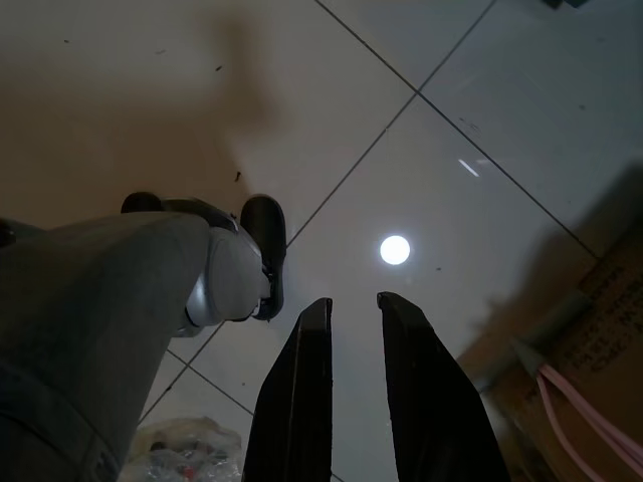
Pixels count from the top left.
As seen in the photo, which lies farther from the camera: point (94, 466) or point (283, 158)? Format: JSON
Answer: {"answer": "point (283, 158)"}
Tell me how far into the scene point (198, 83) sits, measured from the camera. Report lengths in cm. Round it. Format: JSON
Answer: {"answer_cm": 60}
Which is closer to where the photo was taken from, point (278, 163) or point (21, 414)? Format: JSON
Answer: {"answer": "point (21, 414)"}
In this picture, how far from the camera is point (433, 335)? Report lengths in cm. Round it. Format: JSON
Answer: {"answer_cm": 9}
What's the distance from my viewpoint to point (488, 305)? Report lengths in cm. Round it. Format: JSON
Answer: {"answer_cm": 62}
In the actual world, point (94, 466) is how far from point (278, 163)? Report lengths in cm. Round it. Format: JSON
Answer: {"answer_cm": 51}
